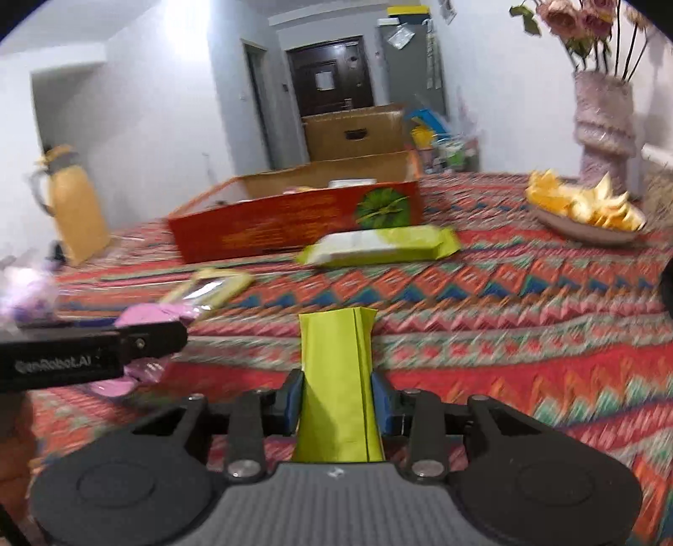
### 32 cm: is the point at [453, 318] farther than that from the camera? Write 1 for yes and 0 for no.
0

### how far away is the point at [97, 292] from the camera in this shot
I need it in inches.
15.3 in

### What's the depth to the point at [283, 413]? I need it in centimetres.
9.4 cm

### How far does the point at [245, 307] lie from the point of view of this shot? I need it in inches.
10.7 in

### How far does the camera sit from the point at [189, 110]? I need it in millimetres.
2223 mm

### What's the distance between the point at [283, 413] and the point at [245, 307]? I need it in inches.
7.6 in

